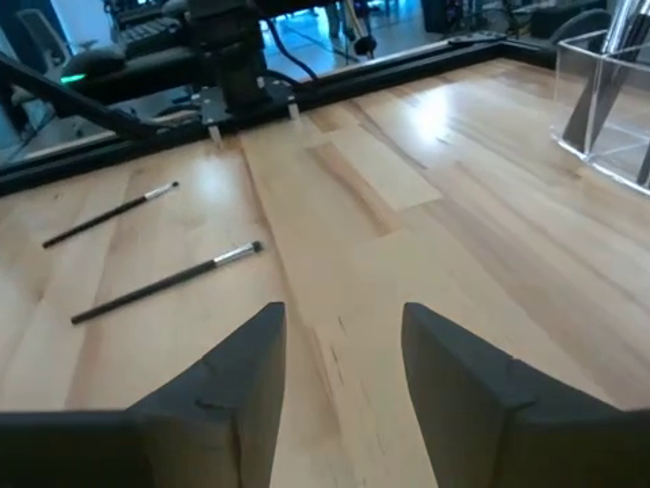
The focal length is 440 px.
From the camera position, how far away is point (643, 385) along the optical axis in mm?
190

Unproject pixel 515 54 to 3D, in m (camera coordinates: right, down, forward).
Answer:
(0.257, -0.255, 0.602)

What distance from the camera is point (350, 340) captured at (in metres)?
0.240

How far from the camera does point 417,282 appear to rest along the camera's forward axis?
0.269m

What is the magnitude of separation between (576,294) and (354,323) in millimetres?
119

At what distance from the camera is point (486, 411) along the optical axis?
0.068m

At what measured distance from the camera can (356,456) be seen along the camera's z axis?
0.609 ft

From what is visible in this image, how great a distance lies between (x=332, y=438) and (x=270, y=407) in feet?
0.424

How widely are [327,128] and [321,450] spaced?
1.316 feet

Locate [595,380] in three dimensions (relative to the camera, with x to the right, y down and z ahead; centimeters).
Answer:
(11.8, 6.0, 19.6)

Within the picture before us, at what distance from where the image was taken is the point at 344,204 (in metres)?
0.363

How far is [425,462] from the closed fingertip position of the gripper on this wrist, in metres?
0.104

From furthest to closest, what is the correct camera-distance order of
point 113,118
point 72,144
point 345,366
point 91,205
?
point 72,144
point 113,118
point 91,205
point 345,366

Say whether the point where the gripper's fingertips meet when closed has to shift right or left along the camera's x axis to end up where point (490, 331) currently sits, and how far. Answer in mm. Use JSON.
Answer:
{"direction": "right", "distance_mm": 79}

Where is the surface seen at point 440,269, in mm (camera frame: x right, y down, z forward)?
(71, 16, 276)

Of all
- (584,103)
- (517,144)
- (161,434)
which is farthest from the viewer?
(517,144)

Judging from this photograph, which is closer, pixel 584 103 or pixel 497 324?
pixel 497 324

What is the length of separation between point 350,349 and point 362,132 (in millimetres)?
312

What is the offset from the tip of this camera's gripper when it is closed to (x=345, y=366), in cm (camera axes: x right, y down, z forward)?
(0.5, 4.4, 11.6)

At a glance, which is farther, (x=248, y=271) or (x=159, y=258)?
(x=159, y=258)

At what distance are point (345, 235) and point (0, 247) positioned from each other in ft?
1.134

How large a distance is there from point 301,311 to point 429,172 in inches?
7.30

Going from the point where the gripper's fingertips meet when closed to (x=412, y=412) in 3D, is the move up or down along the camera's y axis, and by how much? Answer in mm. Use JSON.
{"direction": "down", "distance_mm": 56}

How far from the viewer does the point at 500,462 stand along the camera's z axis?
0.065 metres

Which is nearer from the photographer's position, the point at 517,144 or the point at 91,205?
the point at 517,144

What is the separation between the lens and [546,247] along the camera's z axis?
0.274 metres

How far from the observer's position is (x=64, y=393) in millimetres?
242
